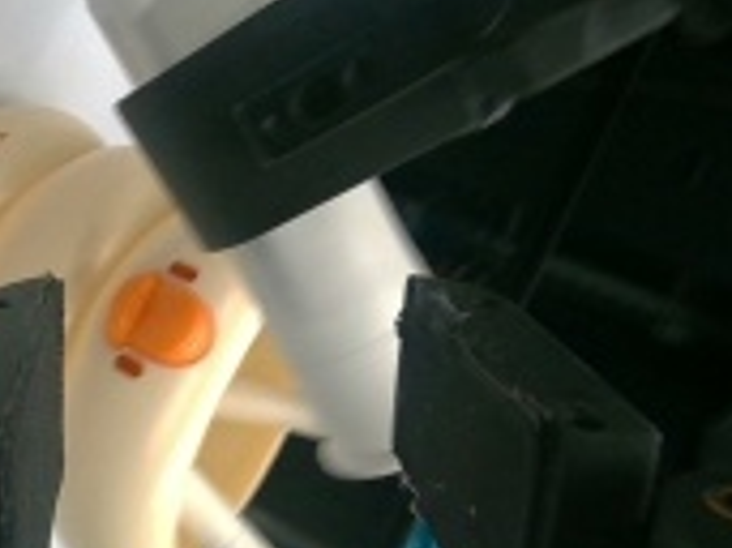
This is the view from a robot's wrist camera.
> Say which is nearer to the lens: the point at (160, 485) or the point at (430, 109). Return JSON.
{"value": "point at (430, 109)"}
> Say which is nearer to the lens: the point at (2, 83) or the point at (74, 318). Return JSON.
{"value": "point at (74, 318)"}
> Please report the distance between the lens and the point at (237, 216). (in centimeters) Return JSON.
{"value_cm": 11.2}
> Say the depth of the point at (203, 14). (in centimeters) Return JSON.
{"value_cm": 12.2}
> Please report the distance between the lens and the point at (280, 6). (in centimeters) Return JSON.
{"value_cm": 10.3}
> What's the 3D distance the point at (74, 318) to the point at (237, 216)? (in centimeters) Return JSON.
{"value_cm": 9.0}
